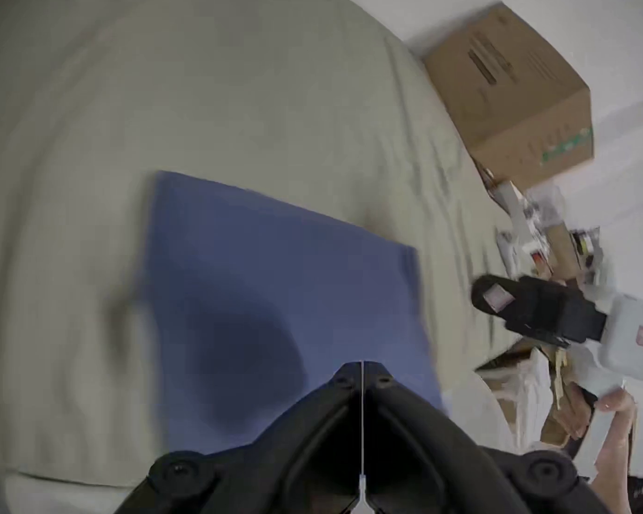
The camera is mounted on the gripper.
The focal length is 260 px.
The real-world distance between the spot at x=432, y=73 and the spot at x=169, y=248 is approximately 46.3 inches.
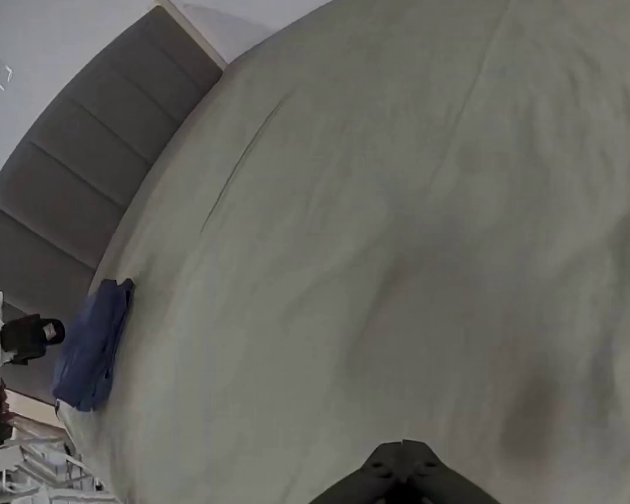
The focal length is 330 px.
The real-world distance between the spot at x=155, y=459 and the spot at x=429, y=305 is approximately 10.8 inches.
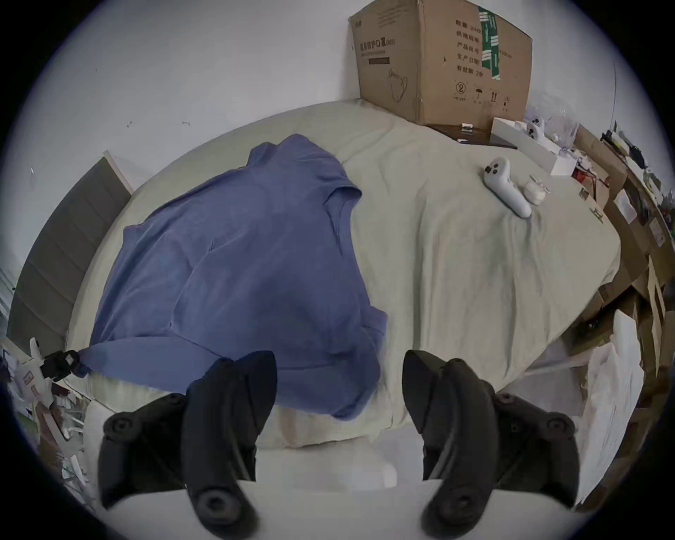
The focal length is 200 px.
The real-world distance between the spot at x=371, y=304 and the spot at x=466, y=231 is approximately 6.1 inches.
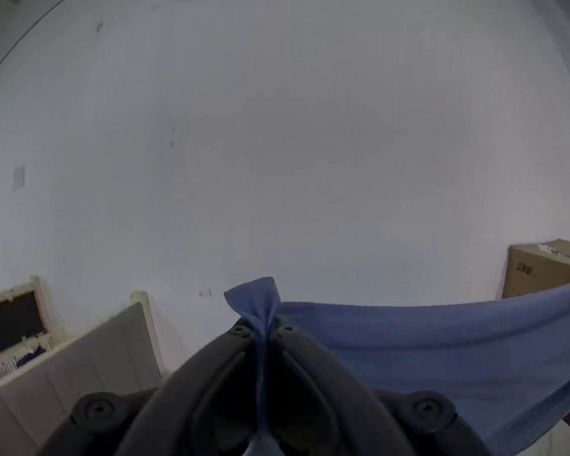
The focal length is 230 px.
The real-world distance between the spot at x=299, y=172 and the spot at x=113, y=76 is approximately 36.8 inches.
